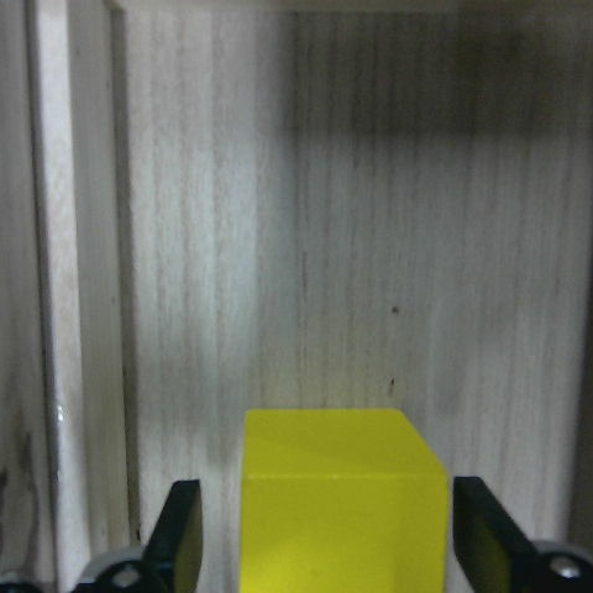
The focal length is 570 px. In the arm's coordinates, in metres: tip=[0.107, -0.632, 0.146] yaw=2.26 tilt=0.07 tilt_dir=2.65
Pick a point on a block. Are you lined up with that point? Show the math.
Block: pixel (345, 487)
Where the gripper would land: (325, 504)
Gap right in the image ≈ 0.001 m
Gap up in the image ≈ 0.016 m
Image right, in the arm's axes = (cos(yaw), sin(yaw)) = (cos(2.26), sin(2.26)) = (-0.636, 0.772)
Image up, in the arm's axes = (-sin(yaw), cos(yaw)) = (-0.772, -0.636)
Move = gap right · image right + gap up · image up = 0.001 · (-0.636, 0.772) + 0.016 · (-0.772, -0.636) = (-0.013, -0.009) m
Goal = tip + move = (0.107, -0.632) + (-0.013, -0.009) = (0.094, -0.641) m
Length of the move = √((-0.013)² + (-0.009)²) = 0.016 m
Lined up (within 0.02 m)? 0.016 < 0.02, so yes
